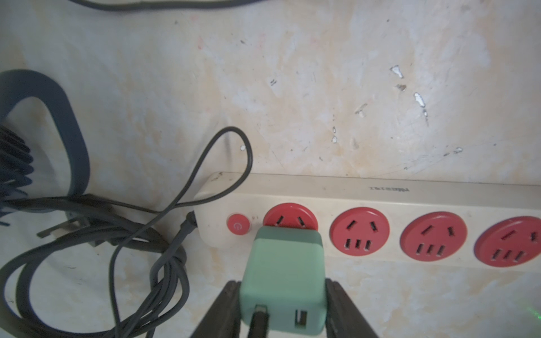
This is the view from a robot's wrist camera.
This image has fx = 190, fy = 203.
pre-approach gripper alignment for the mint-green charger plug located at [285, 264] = Right by 0.004 meters, then up by 0.013 meters
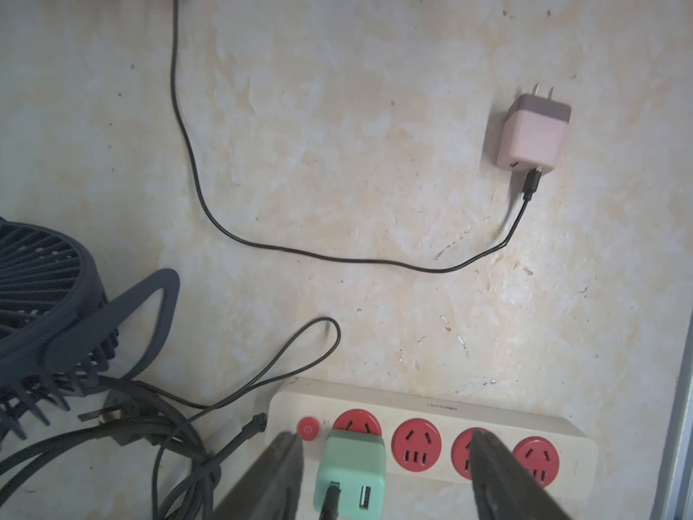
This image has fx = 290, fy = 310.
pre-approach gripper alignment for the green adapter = Left by 0.015 meters, then down by 0.081 meters
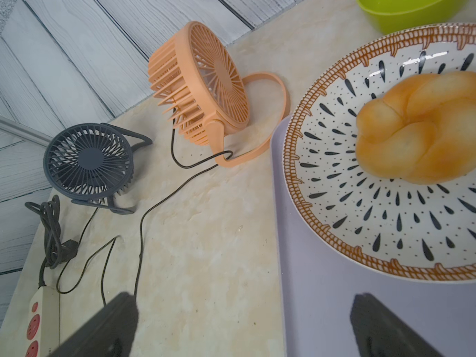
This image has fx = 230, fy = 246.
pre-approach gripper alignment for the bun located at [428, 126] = Right by 0.133 meters, then up by 0.036 meters
